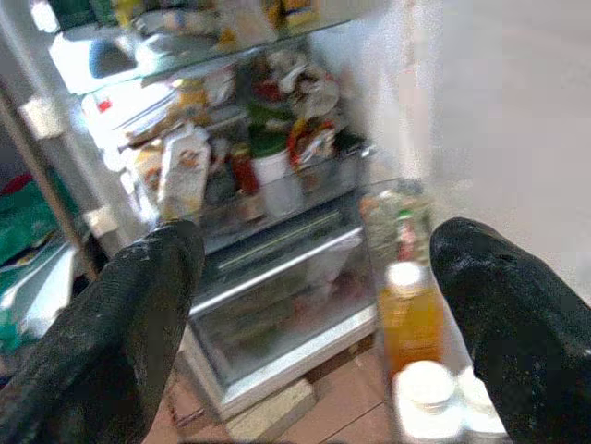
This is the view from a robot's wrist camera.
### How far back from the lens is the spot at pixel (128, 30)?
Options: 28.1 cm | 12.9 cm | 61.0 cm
61.0 cm

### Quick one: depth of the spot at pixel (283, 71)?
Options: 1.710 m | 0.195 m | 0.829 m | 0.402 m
0.829 m

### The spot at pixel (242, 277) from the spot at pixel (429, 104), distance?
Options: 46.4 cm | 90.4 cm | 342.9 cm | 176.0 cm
46.4 cm

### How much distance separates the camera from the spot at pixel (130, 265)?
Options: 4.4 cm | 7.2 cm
7.2 cm

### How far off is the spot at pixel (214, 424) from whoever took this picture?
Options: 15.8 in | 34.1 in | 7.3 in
34.1 in

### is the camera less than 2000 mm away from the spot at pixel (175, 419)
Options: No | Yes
Yes

